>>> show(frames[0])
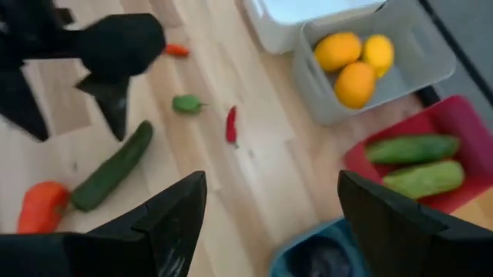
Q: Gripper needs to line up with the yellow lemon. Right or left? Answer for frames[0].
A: Right
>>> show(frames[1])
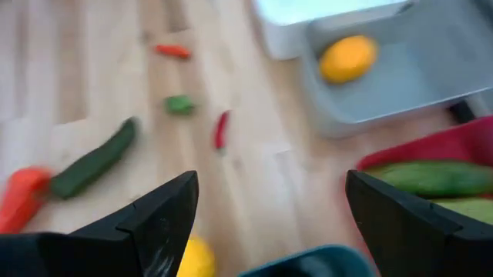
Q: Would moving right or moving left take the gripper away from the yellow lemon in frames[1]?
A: Left
